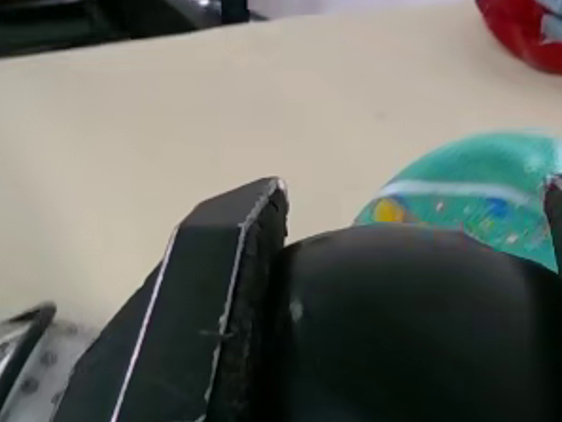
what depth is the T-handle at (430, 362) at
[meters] 0.069 m
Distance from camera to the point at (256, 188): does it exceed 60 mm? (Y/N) Y
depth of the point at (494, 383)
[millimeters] 68 mm
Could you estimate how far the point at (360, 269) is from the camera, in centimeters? 7.9 cm
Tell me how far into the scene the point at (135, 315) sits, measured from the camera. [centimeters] 6.8 cm
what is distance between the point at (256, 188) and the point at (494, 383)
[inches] 1.4 in
